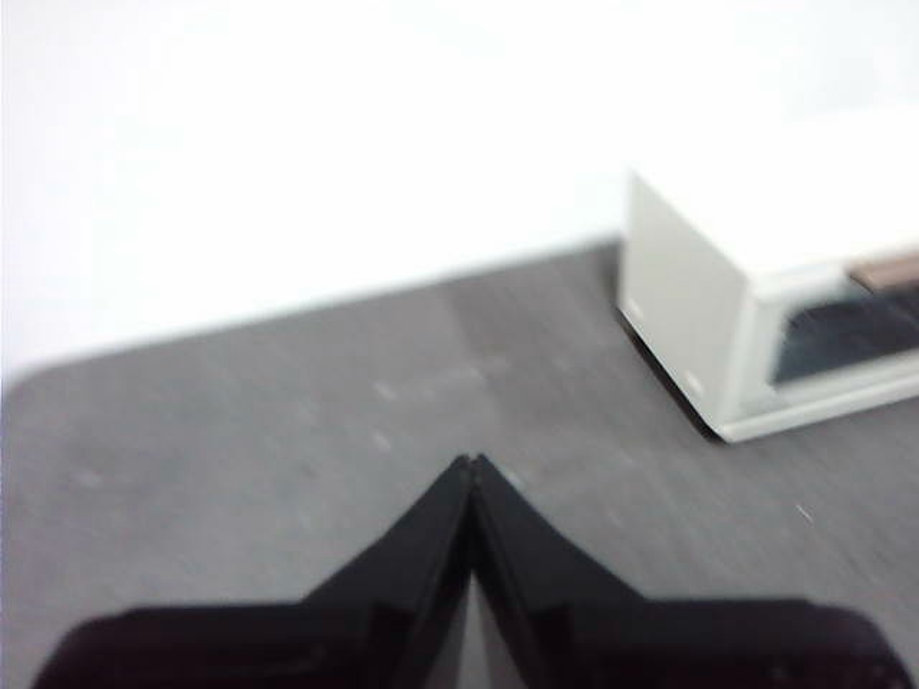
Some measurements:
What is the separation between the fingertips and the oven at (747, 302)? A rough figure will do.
43 centimetres

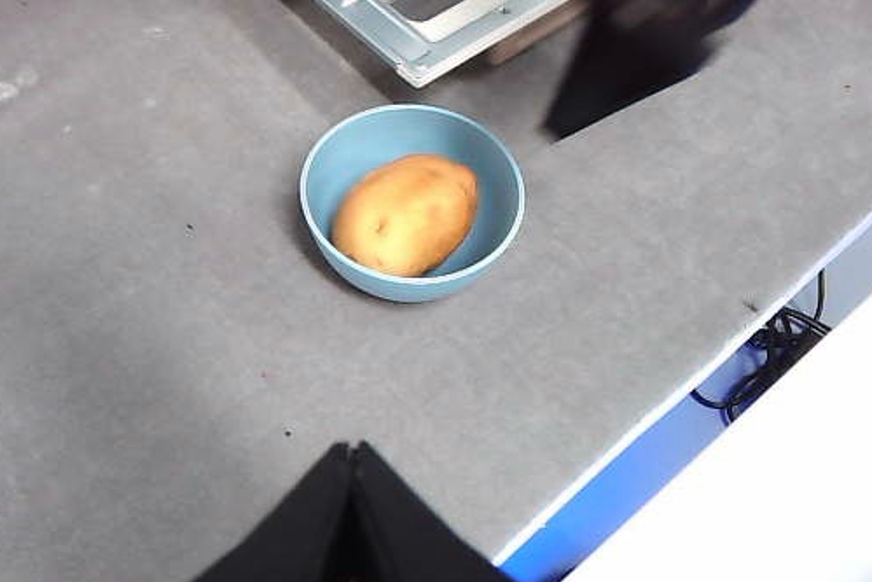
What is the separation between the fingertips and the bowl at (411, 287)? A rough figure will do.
29 centimetres

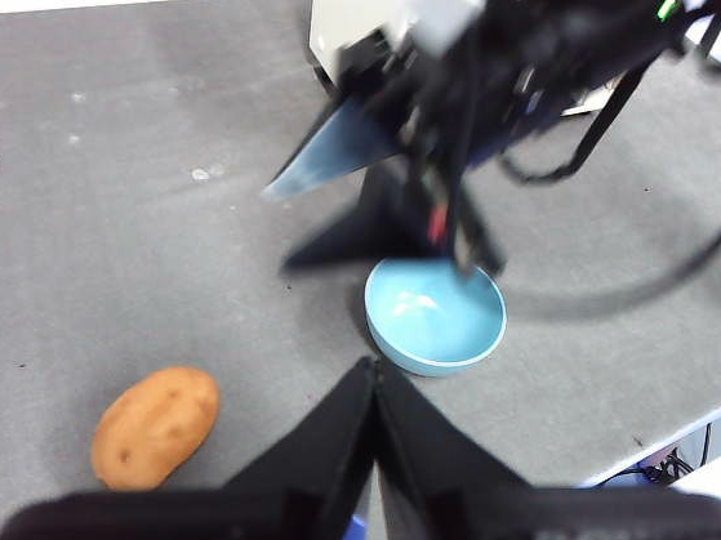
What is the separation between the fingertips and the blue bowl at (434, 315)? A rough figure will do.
42 centimetres

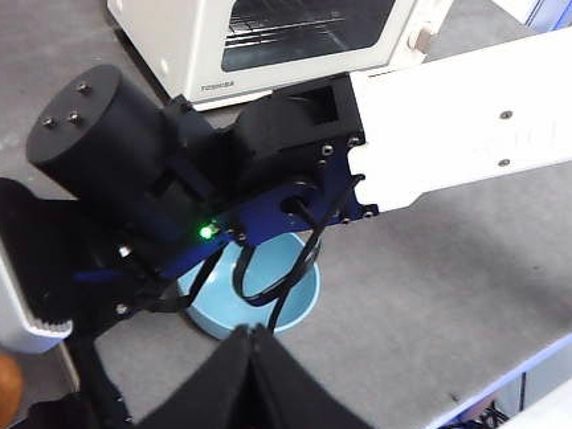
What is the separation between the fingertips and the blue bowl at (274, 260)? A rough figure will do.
41 centimetres

